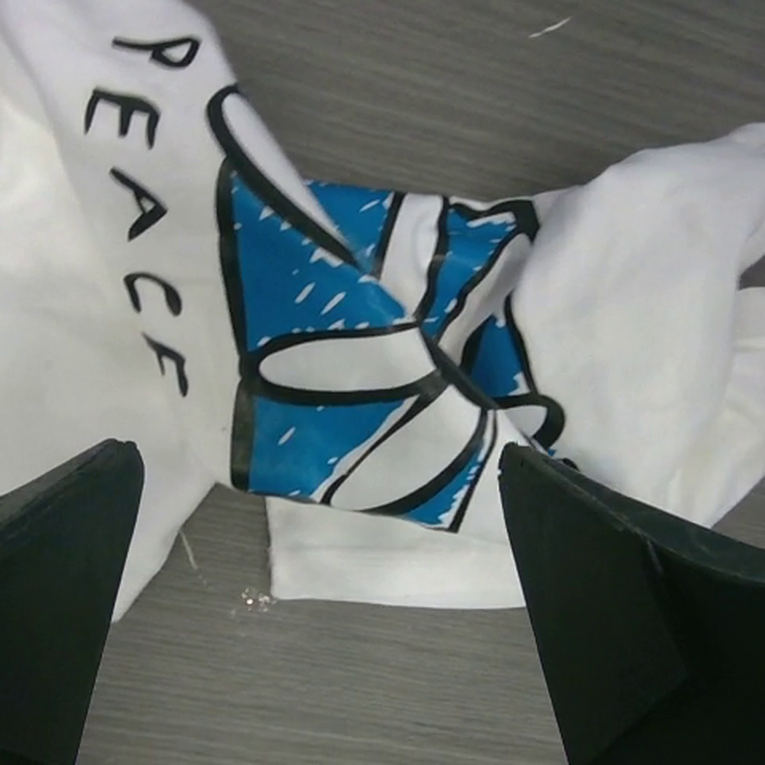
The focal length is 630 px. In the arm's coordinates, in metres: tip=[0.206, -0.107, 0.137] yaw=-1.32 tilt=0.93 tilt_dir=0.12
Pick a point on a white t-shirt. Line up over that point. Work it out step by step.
White t-shirt: at (13, 271)
Where the gripper would land: (281, 445)
Gap right in the image ≈ -0.103 m
Gap up in the image ≈ 0.068 m
Image right, in the arm's axes = (cos(yaw), sin(yaw)) = (cos(-1.32), sin(-1.32)) = (0.248, -0.969)
Image up, in the arm's axes = (-sin(yaw), cos(yaw)) = (0.969, 0.248)
Move = gap right * image right + gap up * image up = -0.103 * (0.248, -0.969) + 0.068 * (0.969, 0.248) = (0.040, 0.117) m
Goal = tip + move = (0.206, -0.107) + (0.040, 0.117) = (0.246, 0.010) m
Length of the move = sqrt(0.040^2 + 0.117^2) = 0.124 m
Lined up already (within 0.02 m)? 0.124 >= 0.02, so no
